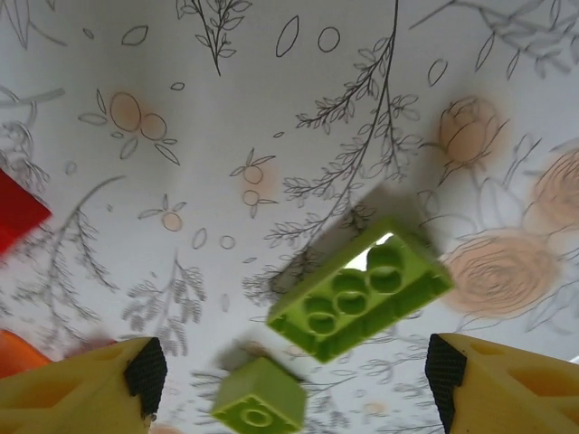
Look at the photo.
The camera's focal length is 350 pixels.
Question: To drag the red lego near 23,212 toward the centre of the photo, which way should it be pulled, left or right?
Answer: Right.

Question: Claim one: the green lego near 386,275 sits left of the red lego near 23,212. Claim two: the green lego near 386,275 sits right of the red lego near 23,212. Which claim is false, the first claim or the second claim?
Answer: The first claim.

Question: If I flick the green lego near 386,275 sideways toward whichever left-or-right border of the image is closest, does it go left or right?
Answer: Right.

